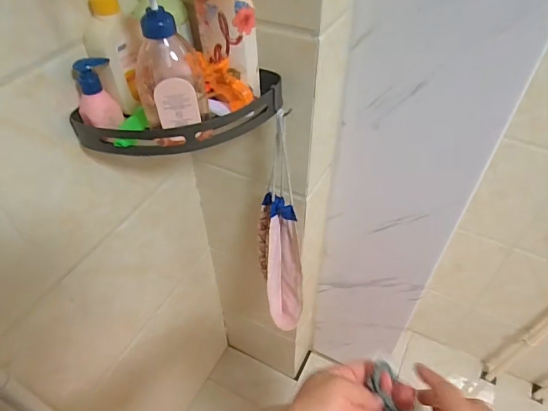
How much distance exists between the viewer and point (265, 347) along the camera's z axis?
1357 mm

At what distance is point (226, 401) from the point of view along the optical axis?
134.4 cm

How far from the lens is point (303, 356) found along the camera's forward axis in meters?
1.42

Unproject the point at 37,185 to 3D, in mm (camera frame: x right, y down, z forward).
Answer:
(-308, -25, 521)

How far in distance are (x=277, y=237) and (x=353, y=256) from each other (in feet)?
1.02

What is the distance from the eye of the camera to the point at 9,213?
50.5cm

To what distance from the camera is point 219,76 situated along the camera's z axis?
0.52 m

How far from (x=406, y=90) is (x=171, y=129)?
0.38 m

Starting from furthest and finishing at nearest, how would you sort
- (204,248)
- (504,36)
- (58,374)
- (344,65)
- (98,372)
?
(204,248) > (98,372) > (58,374) > (344,65) > (504,36)

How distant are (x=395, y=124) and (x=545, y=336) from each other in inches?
37.16

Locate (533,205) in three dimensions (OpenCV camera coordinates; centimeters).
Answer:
(59.7, -0.1, 91.9)

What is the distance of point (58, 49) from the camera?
1.542 feet

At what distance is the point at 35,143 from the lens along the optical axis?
49.5 cm

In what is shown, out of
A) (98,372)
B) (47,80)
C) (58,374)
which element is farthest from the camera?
(98,372)

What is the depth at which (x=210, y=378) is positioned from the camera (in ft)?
4.50

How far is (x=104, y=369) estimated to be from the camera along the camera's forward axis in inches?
31.57

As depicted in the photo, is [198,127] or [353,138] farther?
[353,138]

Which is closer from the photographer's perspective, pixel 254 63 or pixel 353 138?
pixel 254 63

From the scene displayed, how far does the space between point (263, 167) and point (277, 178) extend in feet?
0.22

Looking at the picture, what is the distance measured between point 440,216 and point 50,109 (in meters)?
0.68

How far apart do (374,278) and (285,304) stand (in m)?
0.28

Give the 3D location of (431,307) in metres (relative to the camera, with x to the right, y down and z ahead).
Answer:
(0.519, 0.334, 1.311)

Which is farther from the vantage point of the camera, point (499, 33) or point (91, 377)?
point (91, 377)
